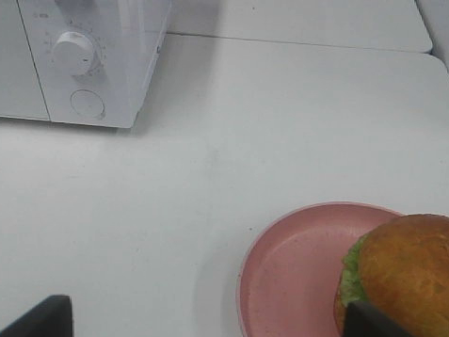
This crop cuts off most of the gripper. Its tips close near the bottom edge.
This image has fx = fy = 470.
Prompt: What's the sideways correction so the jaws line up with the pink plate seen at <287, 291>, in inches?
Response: right 2.6

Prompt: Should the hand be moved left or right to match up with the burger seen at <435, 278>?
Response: right

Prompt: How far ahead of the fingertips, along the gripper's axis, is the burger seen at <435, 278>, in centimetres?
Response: 15.9

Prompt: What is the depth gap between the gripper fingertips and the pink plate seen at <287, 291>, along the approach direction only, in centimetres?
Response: 23.7

